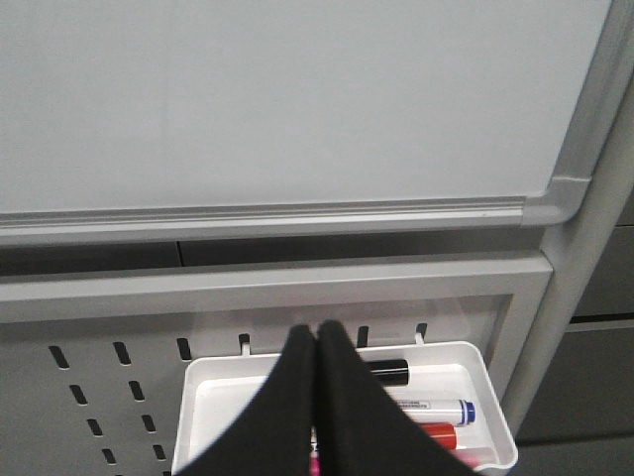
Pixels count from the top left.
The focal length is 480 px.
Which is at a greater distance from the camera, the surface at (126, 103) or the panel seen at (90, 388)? the panel seen at (90, 388)
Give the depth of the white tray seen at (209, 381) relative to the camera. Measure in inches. around 14.7in
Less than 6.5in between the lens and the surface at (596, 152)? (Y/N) N
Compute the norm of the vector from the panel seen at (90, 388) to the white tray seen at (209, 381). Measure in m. around 0.088m
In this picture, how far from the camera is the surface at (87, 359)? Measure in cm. around 35.0cm
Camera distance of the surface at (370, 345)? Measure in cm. around 38.0cm
